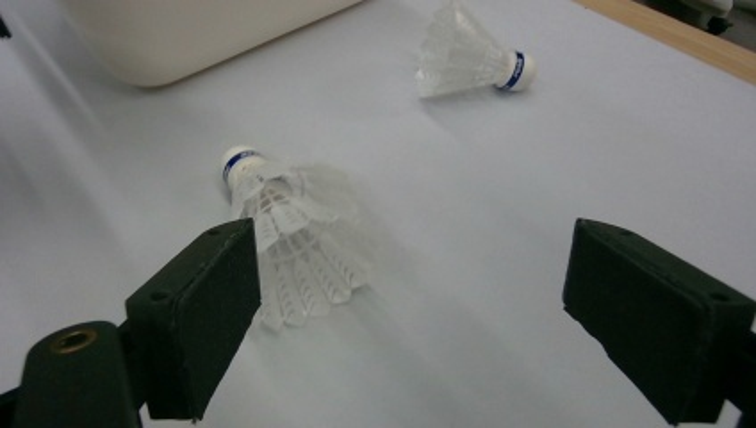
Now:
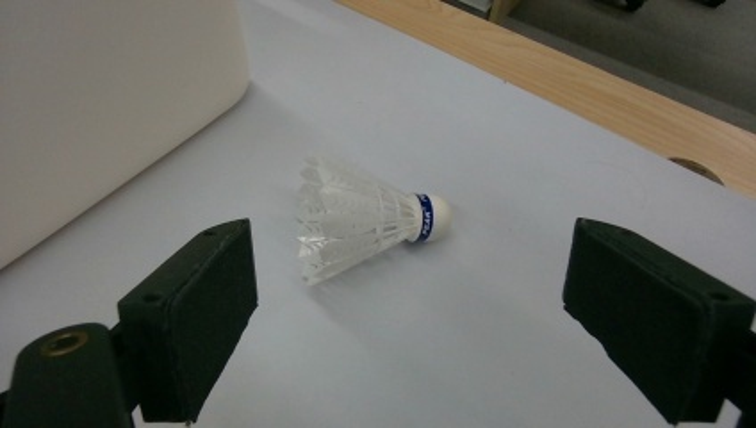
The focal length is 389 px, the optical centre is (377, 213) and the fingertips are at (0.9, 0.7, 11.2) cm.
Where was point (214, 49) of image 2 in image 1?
out of view
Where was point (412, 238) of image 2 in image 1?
[504, 81]
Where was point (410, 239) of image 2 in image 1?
[500, 84]
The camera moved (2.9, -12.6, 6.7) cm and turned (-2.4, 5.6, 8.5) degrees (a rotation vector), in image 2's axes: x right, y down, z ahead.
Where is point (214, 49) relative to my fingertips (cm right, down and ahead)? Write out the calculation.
Same point in image 1: out of view, so can't triangulate
Estimated depth ≈ 22.0 cm
Right of the camera = (x - centre x) · depth / focal length = (214 - 377) · 22.0 / 389 = -9.2 cm
Down from the camera = (y - centre y) · depth / focal length = (49 - 213) · 22.0 / 389 = -9.3 cm
From the fingertips = (right, down, depth) - fingertips = (-9.2, -9.3, 22.0) - (0.9, 0.7, 11.2) = (-10.1, -10.0, 10.8) cm
Between the fingers? no
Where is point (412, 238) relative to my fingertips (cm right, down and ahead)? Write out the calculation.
Same point in image 1: (504, 81)
Lens distortion: small
Without the rotation = (504, 81) rotated by (2.4, -5.6, -8.5) degrees = (443, 52)
Disparity in y = 52 - 238 = -186 px
Pixels from centre = 52 - 213 = -161 px
Depth = (focal length · move down - pixels from centre · move ahead) / disparity = (389 · (-12.6) - (-161) · 6.7) / (-186) = (-4901.4 - (-1078.7)) / (-186) = -3822.7 / (-186) = 20.6 cm
Right of the camera = (x - centre x) · depth / focal length = (412 - 377) · 20.6 / 389 = 1.9 cm
Down from the camera = (y - centre y) · depth / focal length = (238 - 213) · 20.6 / 389 = 1.3 cm
From the fingertips = (right, down, depth) - fingertips = (1.9, 1.3, 20.6) - (0.9, 0.7, 11.2) = (1.0, 0.6, 9.4) cm
Between the fingers? no
